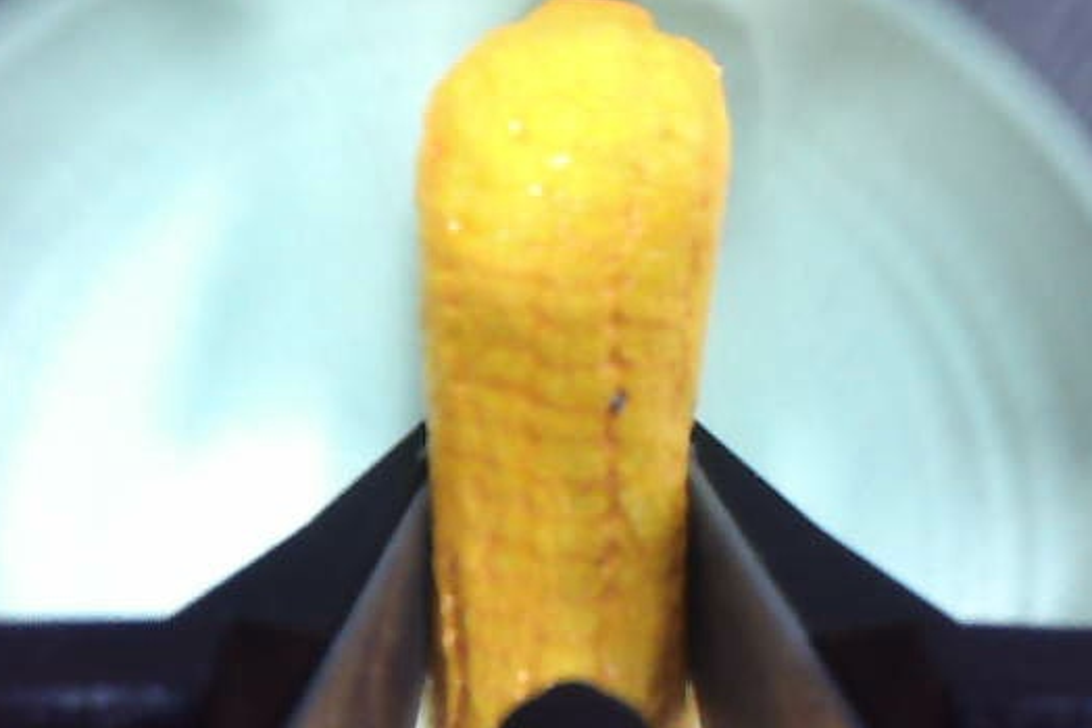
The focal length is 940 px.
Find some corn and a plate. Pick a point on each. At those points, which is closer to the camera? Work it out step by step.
Corn: pixel (572, 370), depth ≈ 10.1 cm
Plate: pixel (123, 286), depth ≈ 14.2 cm
Comparison: 10.1 < 14.2
Closer: corn
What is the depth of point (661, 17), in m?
0.14
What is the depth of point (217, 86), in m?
0.14
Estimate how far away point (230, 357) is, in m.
0.15
